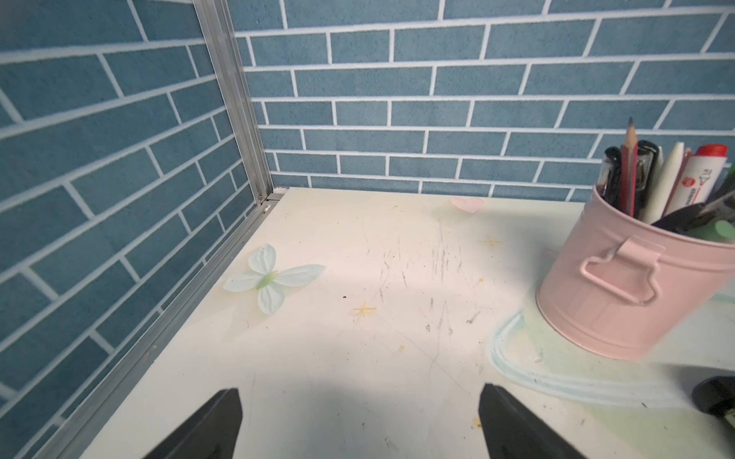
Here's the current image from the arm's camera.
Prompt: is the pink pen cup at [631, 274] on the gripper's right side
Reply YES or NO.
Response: YES

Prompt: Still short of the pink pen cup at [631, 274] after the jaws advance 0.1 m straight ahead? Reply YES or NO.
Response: NO

